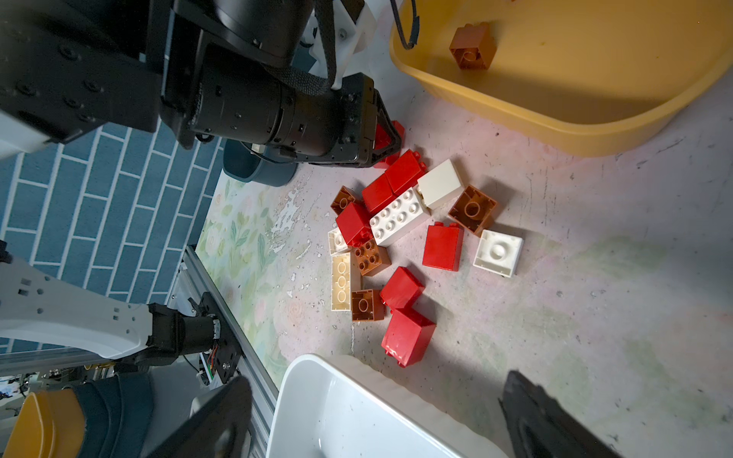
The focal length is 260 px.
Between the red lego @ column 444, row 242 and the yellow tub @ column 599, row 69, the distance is 17.8 centimetres.
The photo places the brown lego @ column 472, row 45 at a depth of 24.1 centimetres.
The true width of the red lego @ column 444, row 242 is 3.4 centimetres.
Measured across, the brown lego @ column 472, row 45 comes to 4.4 centimetres.
